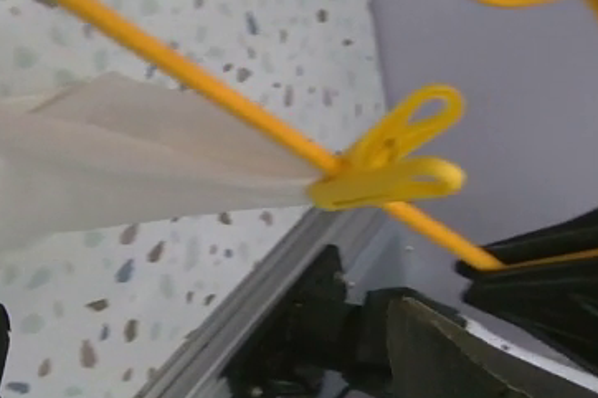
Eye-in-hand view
Query: If a vertical line through the gripper splits the frame and I delete the piece lacking the small yellow clip at column 379, row 174, is it the left or right piece that gets deleted? Format: JSON
Result: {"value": "left"}
Query: If the camera were rotated 180 degrees about its viewing axis, would the small yellow clip at column 379, row 174 appear to the left of the gripper? Format: JSON
Result: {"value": "yes"}
